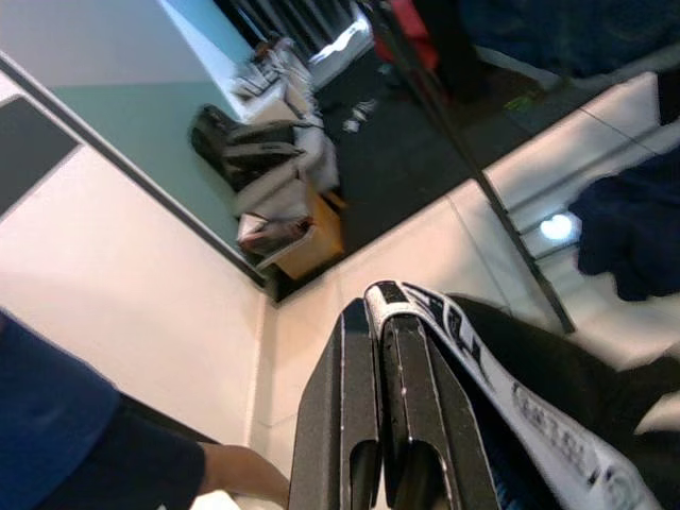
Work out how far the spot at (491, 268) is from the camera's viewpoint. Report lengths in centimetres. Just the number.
118.5
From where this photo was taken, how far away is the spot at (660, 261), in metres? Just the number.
0.866
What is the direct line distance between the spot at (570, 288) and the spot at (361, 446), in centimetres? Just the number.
109.3
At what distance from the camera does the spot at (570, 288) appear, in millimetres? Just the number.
1016
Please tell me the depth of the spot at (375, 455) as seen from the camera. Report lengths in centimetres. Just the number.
6.5
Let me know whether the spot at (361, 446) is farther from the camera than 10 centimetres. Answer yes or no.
no
